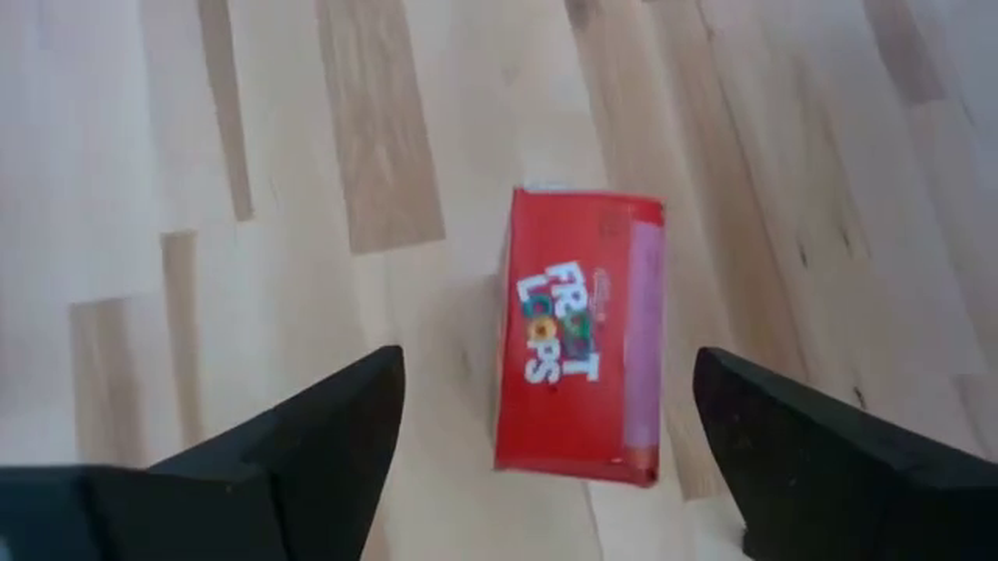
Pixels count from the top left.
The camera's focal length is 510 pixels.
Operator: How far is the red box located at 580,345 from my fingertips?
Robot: 0.4in
